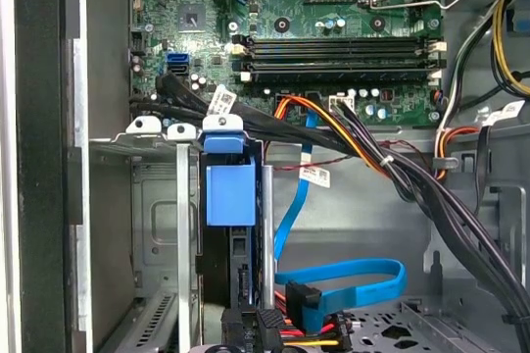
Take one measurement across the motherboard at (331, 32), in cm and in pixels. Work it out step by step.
Real span ≈ 24.4 cm
Edges: (131, 32), (441, 32)
Span in the image = 441 - 131 = 310 px
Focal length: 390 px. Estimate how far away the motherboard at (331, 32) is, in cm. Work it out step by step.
Depth = focal length * real span / span in the image = 390 * 24.4 / 310 = 30.7 cm
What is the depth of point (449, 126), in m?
0.308
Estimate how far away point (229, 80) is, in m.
0.306
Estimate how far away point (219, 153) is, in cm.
17.0
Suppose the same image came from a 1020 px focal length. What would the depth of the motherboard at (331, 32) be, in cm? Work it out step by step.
Depth = focal length * real span / span in the image = 1020 * 24.4 / 310 = 80.3 cm
